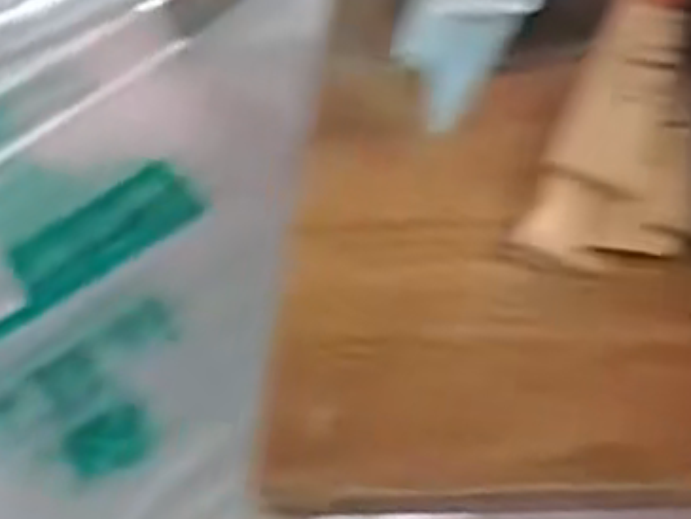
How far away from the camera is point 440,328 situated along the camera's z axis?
1.350ft

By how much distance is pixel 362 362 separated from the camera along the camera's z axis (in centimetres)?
40.6

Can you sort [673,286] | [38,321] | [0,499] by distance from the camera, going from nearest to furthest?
1. [673,286]
2. [0,499]
3. [38,321]

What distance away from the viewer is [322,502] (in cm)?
38.7

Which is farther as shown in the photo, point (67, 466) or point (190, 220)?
point (190, 220)

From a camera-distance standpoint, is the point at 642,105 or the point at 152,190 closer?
the point at 642,105

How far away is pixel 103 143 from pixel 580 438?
60.1 centimetres

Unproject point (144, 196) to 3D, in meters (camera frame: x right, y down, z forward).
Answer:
(-0.133, -0.042, 0.881)

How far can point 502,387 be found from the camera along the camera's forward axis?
1.310ft

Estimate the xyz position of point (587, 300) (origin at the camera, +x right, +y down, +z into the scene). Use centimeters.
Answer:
(7.7, 1.3, 41.0)

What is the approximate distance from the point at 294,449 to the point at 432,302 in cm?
6.6

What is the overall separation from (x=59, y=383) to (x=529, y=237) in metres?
0.434

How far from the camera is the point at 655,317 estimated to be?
1.316ft

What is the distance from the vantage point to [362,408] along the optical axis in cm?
39.9

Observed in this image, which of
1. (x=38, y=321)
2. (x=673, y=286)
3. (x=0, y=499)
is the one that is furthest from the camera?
(x=38, y=321)

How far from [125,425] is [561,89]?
388 millimetres

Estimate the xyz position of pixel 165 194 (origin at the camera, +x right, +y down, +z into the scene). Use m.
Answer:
(-0.119, -0.044, 0.880)

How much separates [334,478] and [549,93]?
16.4 centimetres

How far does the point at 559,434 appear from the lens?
1.280 ft

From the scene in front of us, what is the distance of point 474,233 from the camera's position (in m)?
0.426

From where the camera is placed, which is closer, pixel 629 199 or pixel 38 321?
pixel 629 199

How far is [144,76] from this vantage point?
962 mm

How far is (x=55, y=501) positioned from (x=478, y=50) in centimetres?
42.0
